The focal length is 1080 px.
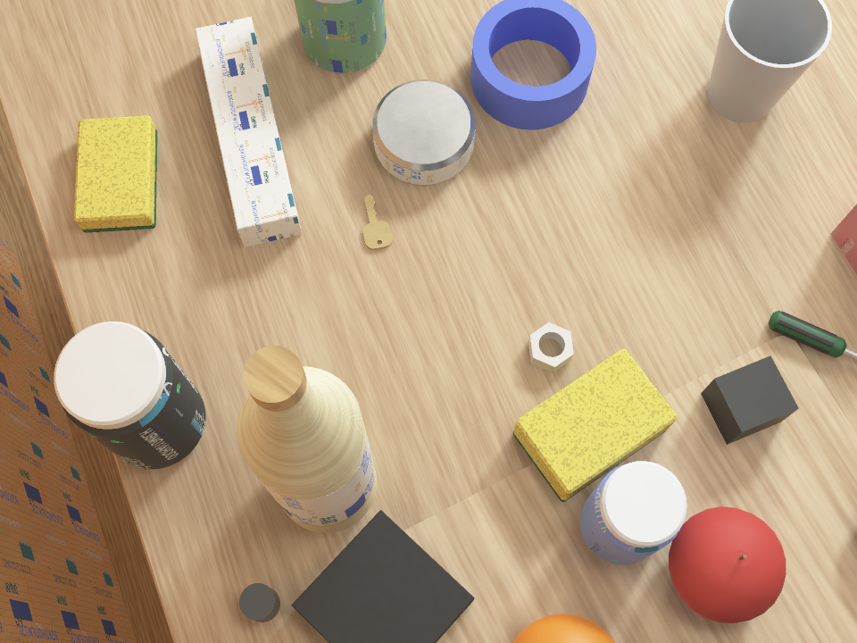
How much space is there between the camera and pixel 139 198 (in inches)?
34.56

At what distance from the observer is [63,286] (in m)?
0.881

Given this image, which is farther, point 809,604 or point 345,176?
point 345,176

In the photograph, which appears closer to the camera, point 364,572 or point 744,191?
point 364,572

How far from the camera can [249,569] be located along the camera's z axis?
2.650 feet

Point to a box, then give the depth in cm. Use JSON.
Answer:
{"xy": [247, 132], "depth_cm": 88.4}

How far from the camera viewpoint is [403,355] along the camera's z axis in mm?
861

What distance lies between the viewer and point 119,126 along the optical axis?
899 mm

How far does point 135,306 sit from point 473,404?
0.284 meters

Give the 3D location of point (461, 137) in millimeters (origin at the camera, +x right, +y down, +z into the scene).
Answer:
(27, -151, 885)

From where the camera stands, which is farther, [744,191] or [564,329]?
[744,191]

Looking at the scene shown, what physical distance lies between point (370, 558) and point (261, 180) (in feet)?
1.022

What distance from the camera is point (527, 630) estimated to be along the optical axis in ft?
2.434

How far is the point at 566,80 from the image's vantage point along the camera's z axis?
0.887 meters

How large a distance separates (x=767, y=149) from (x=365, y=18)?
0.356 m

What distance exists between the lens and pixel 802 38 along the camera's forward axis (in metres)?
0.875

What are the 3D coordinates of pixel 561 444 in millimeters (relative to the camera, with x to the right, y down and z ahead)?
(98, 90, 796)

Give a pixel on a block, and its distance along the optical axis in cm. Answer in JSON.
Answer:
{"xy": [749, 399], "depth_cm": 80.4}

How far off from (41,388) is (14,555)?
18.39 inches
